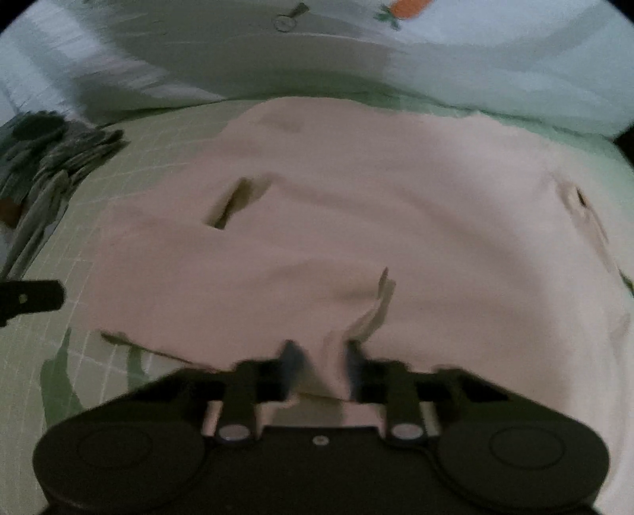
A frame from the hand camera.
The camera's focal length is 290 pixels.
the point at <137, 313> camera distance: 0.192 metres.
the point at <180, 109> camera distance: 0.398 metres.
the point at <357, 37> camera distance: 0.246 metres.
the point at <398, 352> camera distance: 0.169 metres.
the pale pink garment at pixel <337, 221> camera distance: 0.229 metres.
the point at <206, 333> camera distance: 0.169 metres.
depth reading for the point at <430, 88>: 0.290 metres.
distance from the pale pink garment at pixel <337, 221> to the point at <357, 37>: 0.224 metres.
